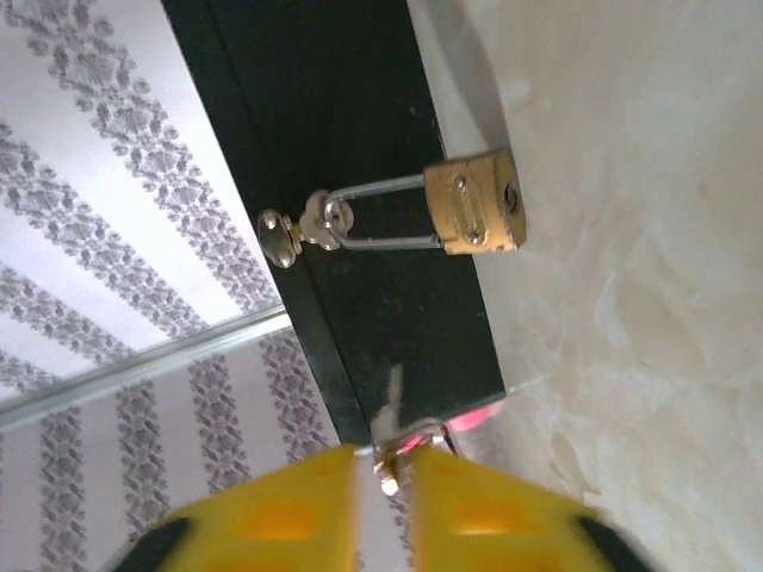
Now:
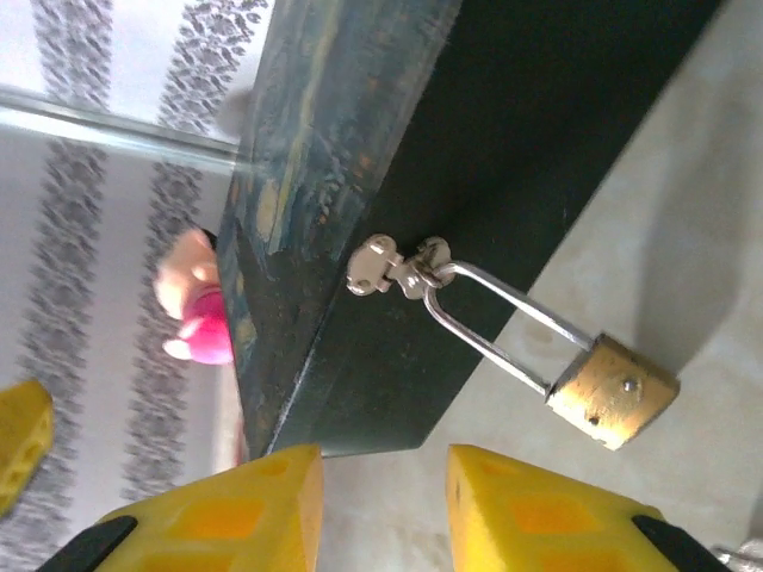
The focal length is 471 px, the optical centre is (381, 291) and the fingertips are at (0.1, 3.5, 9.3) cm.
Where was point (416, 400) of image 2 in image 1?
[445, 339]
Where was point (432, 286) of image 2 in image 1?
[331, 226]
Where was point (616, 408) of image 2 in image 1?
[473, 208]
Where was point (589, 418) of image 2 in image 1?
[473, 237]
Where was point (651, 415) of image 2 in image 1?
[494, 191]
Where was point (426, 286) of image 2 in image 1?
[329, 229]
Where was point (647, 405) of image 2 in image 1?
[486, 185]
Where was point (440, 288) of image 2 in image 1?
[351, 223]
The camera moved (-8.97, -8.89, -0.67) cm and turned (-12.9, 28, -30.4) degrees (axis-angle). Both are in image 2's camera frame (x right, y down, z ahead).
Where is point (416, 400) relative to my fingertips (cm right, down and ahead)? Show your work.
Same point in image 1: (445, 339)
Lens distortion: small
Without the rotation = (445, 339) rotated by (12.9, -28, 30.4) degrees = (211, 199)
Disparity in x = 211 − 416 = -205 px
Pixels from centre = 211 − 381 = -170 px
Depth = (focal length × move right − pixels from centre × move ahead) ÷ disparity = (471 × (-8.97) − (-170) × (-0.67)) ÷ (-205) = (-4224.87 − 113.9) ÷ (-205) = -4338.77 ÷ (-205) = 21.2 cm
Right of the camera = (x − centre x) × depth ÷ focal length = (416 − 381) × 21.2 ÷ 471 = 1.6 cm
Down from the camera = (y − centre y) × depth ÷ focal length = (400 − 291) × 21.2 ÷ 471 = 4.9 cm
Offset = (right, down, depth) − fingertips = (1.6, 4.9, 21.2) − (0.1, 3.5, 9.3) = (1.5, 1.4, 11.9) cm
Between the fingers? no
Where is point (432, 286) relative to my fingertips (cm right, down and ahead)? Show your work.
Same point in image 1: (331, 226)
Lens distortion: small
Without the rotation = (331, 226) rotated by (12.9, -28, 30.4) degrees = (149, 2)
Disparity in y = 2 − 286 = -284 px
Pixels from centre = 2 − 291 = -289 px
Depth = (focal length × move down − pixels from centre × move ahead) ÷ disparity = (471 × (-8.89) − (-289) × (-0.67)) ÷ (-284) = (-4187.19 − 193.63) ÷ (-284) = -4380.82 ÷ (-284) = 15.4 cm
Right of the camera = (x − centre x) × depth ÷ focal length = (432 − 381) × 15.4 ÷ 471 = 1.7 cm
Down from the camera = (y − centre y) × depth ÷ focal length = (286 − 291) × 15.4 ÷ 471 = -0.2 cm
Offset = (right, down, depth) − fingertips = (1.7, -0.2, 15.4) − (0.1, 3.5, 9.3) = (1.6, -3.7, 6.1) cm
Between the fingers? no
